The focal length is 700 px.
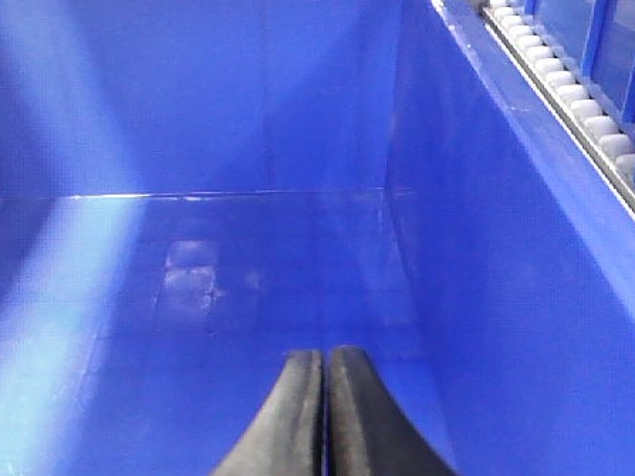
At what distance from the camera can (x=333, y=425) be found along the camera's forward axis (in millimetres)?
98

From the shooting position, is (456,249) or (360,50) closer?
(456,249)

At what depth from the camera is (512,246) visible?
26.0cm

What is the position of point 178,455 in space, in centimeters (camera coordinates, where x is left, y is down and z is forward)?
(6.5, 10.2, 33.4)

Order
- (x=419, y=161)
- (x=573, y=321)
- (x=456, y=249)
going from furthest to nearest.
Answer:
1. (x=419, y=161)
2. (x=456, y=249)
3. (x=573, y=321)

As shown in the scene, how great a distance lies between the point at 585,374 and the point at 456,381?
137mm

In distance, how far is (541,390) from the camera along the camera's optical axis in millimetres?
232

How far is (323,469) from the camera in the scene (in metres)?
0.10

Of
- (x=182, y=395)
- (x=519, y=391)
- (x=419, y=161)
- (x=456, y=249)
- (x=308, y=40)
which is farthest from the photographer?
(x=308, y=40)

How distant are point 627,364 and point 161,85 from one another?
1.266ft

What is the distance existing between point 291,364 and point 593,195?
0.15 m

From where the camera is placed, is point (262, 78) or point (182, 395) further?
point (262, 78)

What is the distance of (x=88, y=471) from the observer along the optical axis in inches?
12.87

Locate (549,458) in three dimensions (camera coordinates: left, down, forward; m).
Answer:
(-0.073, 0.070, 0.226)

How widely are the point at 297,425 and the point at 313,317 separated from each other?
0.33 metres

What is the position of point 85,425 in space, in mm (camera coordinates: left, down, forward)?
(113, 92, 350)

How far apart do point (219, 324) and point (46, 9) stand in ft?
0.77

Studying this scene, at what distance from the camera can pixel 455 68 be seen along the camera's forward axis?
0.34 meters

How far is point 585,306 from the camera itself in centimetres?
20.0

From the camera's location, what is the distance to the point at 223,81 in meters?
0.49

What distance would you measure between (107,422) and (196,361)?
0.06 meters

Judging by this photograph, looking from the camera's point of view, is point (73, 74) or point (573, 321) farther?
point (73, 74)

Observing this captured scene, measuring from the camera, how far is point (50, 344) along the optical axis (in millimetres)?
399
